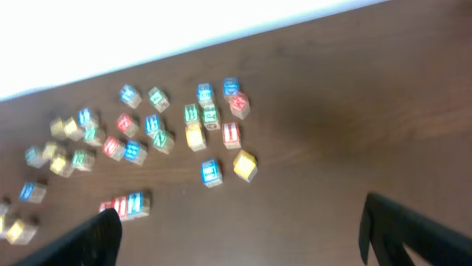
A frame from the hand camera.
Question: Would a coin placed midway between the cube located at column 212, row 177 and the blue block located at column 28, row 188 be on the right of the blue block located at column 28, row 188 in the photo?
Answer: Yes

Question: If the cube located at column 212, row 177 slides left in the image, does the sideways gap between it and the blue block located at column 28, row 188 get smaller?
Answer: Yes

